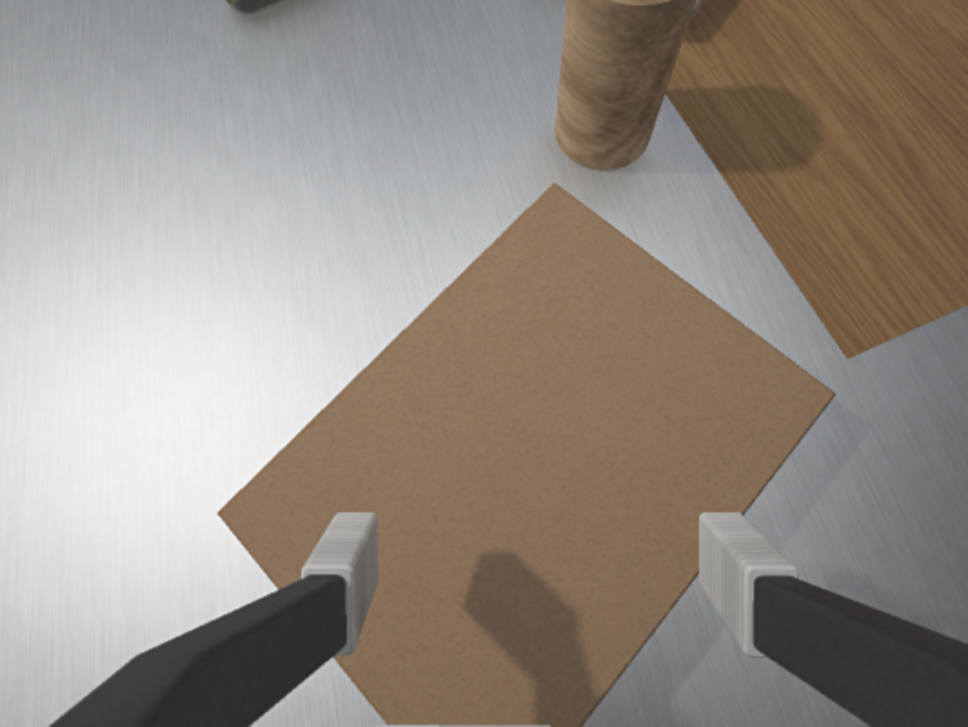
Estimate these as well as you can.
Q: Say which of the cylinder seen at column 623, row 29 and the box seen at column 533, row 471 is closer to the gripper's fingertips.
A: the box
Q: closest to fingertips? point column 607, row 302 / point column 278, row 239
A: point column 607, row 302
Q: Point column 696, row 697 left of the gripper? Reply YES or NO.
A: NO
